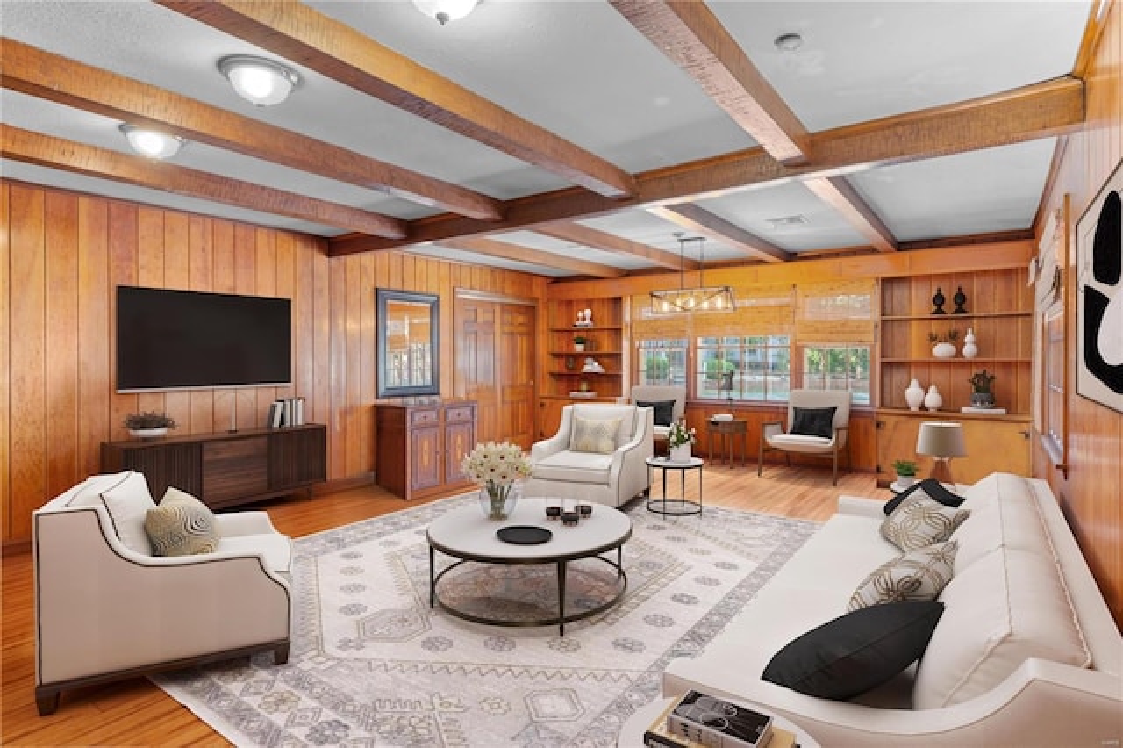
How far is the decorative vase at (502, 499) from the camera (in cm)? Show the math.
Opposite edges: (478, 497), (520, 497)
True size ≈ 24.9 cm
Size in pixels = 520 − 478 = 42 px
Focal length ≈ 600 px
Distance = focal length × true size / size in pixels = 600 × 24.9 / 42 = 355.7 cm
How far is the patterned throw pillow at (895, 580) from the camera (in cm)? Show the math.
Opposite edges: (850, 597), (953, 569)
True size ≈ 35.2 cm
Size in pixels = √((953 − 850)² + (597 − 569)²) = 107 px
Distance = focal length × true size / size in pixels = 600 × 35.2 / 107 = 197.4 cm
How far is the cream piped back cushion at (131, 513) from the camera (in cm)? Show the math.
Opposite edges: (121, 481), (151, 555)
True size ≈ 35.3 cm
Size in pixels = √((151 − 121)² + (555 − 481)²) = 80 px
Distance = focal length × true size / size in pixels = 600 × 35.3 / 80 = 264.8 cm
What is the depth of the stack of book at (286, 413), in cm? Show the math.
Opposite edges: (269, 413), (304, 413)
True size ≈ 32.2 cm
Size in pixels = 304 − 269 = 35 px
Distance = focal length × true size / size in pixels = 600 × 32.2 / 35 = 552.0 cm
